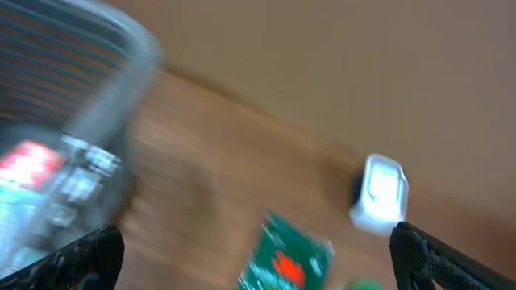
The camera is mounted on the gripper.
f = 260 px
Distance from the fingertips to the red packet at 31,163: 43.7 centimetres.
The horizontal offset in the image from the tool tip to the green packet at 291,260 is 5.8 centimetres right.
Measured in the wrist cam image, the green packet at 291,260's vertical distance from the end effector's aim line is 31.2 centimetres down.
Only counting the approach direction, the green packet at 291,260 is forward of the fingertip plane by 25.2 centimetres.
